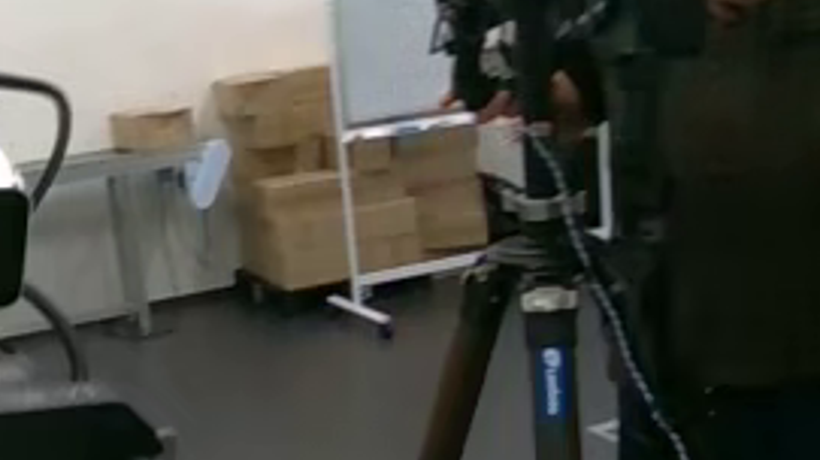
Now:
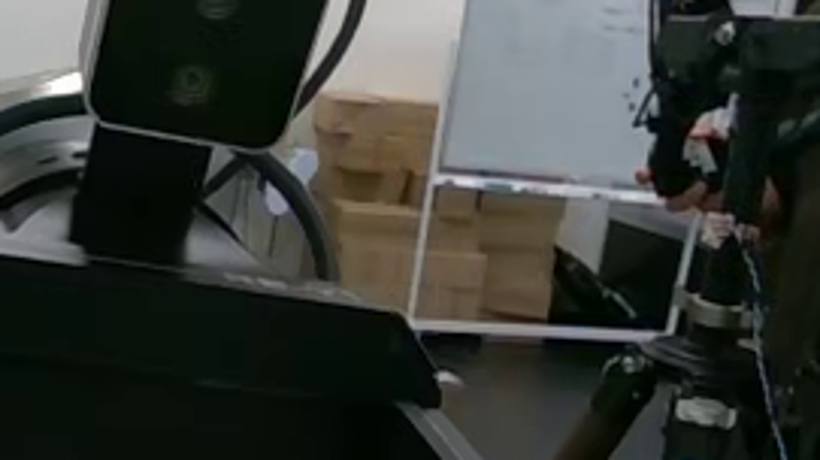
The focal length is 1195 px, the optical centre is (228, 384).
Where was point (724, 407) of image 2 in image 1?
[564, 289]
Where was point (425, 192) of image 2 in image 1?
[338, 152]
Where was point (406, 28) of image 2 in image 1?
[283, 0]
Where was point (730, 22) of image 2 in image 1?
out of view
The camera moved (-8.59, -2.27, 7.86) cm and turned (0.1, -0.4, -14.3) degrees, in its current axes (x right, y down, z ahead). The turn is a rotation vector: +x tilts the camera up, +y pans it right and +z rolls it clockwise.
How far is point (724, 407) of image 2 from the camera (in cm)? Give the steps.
In image 1: (564, 289)
Lens distortion: small
Corrected for the turn = (564, 289) rotated by (-0.1, 0.4, 14.3) degrees = (586, 378)
Shift in x = 586 - 724 = -138 px
Pixels from centre = 586 - 228 = 358 px
Depth = (focal length · move right - pixels from centre · move ahead) / shift = (1195 · (-8.59) - 358 · 7.86) / (-138) = (-10265.05 - 2813.88) / (-138) = -13078.93 / (-138) = 94.8 cm
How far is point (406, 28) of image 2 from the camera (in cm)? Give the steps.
In image 1: (283, 0)
Lens distortion: small
Corrected for the turn = (283, 0) rotated by (-0.1, 0.4, 14.3) degrees = (384, 29)
Shift in x = 384 - 406 = -22 px
Pixels from centre = 384 - 228 = 156 px
Depth = (focal length · move right - pixels from centre · move ahead) / shift = (1195 · (-8.59) - 156 · 7.86) / (-22) = (-10265.05 - 1226.16) / (-22) = -11491.21 / (-22) = 522.3 cm
